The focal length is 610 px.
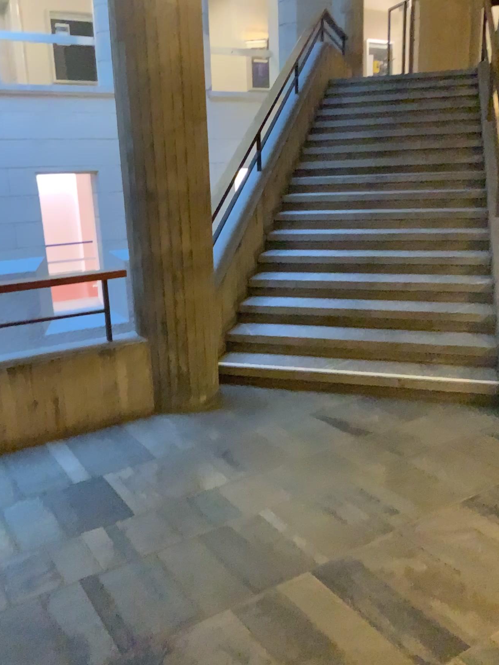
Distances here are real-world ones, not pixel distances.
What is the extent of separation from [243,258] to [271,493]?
8.00 feet

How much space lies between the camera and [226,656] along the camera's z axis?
1.98 metres

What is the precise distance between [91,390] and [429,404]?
7.04 ft

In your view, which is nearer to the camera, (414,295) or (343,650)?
(343,650)

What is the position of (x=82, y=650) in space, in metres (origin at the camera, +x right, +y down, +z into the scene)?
(-0.55, 1.04, 2.00)

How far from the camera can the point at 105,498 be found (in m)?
2.92

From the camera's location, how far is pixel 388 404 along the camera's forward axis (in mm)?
3996

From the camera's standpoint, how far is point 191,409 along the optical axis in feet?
13.0

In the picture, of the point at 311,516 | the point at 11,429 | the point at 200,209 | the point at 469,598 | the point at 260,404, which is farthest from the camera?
the point at 260,404

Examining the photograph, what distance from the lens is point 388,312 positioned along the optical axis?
15.2 ft

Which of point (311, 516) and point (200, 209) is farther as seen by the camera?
point (200, 209)

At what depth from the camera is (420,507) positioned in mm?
2786

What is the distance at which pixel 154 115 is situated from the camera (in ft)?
11.3

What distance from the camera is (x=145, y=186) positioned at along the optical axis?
3589 millimetres

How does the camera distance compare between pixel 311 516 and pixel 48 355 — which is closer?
pixel 311 516

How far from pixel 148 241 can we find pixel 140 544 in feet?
5.95

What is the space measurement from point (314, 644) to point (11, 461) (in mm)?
2019

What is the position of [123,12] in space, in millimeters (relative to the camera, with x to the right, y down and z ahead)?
(-697, -1765, 3316)

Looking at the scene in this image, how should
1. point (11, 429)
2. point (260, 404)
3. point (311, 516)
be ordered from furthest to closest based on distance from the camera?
point (260, 404)
point (11, 429)
point (311, 516)

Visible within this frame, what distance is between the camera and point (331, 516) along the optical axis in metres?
2.74

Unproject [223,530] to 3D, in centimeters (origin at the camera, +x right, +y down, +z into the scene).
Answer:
(-11, 85, 265)

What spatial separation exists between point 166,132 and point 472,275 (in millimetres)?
2643

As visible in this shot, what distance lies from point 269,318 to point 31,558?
9.16 feet
